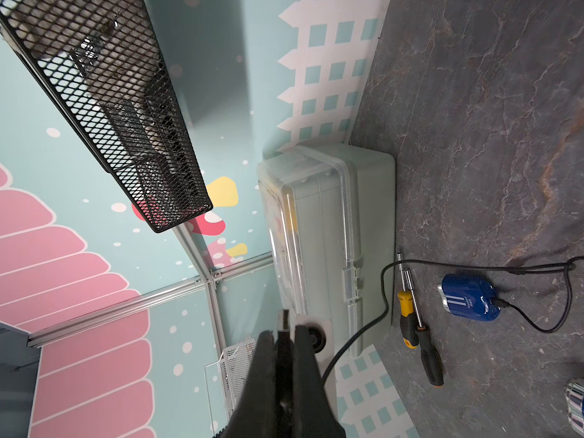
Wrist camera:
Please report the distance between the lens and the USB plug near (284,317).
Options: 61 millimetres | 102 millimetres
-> 102 millimetres
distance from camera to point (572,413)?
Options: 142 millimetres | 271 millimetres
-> 271 millimetres
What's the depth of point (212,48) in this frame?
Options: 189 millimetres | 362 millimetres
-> 362 millimetres
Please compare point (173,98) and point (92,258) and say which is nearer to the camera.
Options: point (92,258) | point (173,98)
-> point (173,98)
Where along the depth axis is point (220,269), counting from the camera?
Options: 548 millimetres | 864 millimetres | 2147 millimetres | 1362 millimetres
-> 864 millimetres
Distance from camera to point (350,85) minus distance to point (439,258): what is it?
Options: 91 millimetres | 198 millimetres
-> 91 millimetres
